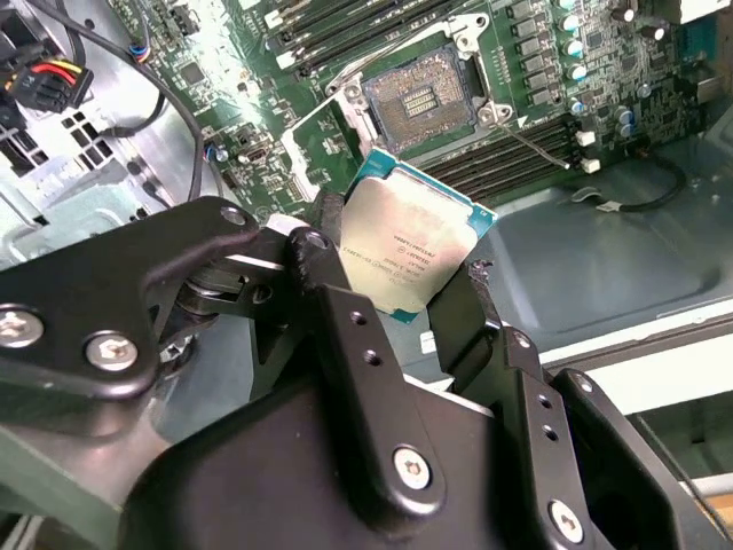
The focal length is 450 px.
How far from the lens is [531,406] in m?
0.090

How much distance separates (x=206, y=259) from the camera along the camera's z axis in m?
0.092

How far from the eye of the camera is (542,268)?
26.4cm

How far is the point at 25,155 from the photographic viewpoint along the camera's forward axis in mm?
246

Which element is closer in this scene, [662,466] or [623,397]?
[662,466]

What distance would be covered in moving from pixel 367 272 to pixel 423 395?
69 millimetres

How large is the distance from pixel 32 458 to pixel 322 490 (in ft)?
0.117

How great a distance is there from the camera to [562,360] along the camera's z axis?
204 mm

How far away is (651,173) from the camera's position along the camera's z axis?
0.924ft

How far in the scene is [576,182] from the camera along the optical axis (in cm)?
30.8

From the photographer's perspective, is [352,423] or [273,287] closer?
[352,423]

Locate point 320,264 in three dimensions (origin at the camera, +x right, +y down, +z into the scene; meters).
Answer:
(-0.010, -0.002, 0.103)

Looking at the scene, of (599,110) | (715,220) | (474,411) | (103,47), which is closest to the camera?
(474,411)

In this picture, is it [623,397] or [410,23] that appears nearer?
[623,397]

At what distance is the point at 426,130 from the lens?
11.47 inches

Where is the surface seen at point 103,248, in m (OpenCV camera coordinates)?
(-0.044, -0.004, 0.076)

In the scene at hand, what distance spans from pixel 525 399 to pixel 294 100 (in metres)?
0.247

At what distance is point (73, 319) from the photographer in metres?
0.062

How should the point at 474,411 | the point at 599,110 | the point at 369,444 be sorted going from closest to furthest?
the point at 369,444, the point at 474,411, the point at 599,110

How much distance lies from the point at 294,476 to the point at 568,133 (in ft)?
0.948

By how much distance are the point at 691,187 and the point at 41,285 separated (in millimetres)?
307

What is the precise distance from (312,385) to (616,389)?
180 millimetres

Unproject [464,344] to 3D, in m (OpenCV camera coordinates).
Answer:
(0.029, 0.021, 0.132)
